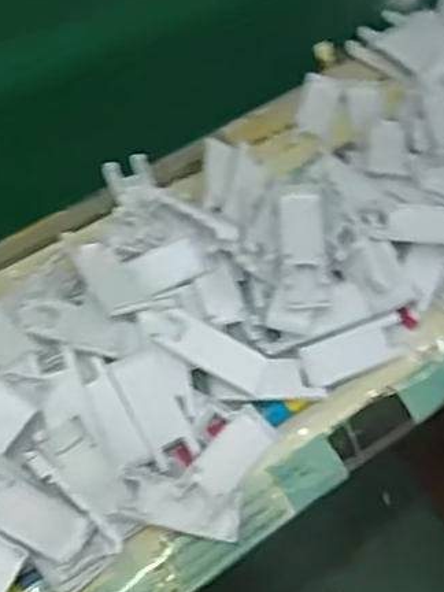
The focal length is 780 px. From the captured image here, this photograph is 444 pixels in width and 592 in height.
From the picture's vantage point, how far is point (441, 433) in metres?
1.13

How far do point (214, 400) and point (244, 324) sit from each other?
8.2 cm

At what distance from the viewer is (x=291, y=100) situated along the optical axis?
0.84 metres

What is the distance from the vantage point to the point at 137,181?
733 mm

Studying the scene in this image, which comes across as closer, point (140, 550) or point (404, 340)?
point (140, 550)

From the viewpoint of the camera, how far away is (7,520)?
0.56 meters

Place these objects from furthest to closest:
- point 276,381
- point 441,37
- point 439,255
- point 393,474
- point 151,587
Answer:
point 393,474 > point 441,37 > point 439,255 > point 276,381 > point 151,587

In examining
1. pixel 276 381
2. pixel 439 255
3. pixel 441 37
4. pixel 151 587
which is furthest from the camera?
pixel 441 37

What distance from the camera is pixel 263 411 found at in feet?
2.21

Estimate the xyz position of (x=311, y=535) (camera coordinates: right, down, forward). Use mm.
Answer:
(152, 408, 1323)

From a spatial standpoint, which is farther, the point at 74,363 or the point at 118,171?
the point at 118,171

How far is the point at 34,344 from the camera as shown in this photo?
2.102 feet

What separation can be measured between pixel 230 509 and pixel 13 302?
25.6 centimetres

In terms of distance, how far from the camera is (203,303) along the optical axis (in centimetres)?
70.4

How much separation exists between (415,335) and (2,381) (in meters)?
0.37

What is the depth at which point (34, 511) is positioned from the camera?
56.8cm

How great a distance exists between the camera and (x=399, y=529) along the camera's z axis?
4.393 feet

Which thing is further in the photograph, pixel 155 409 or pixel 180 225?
pixel 180 225

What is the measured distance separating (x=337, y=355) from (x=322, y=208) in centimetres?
13.7

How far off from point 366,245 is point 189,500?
0.27 meters

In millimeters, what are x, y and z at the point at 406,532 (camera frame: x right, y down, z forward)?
(314, 404, 1338)

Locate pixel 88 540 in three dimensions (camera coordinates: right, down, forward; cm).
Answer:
(-10.1, 18.6, 57.9)

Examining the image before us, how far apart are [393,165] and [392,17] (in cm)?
23.6
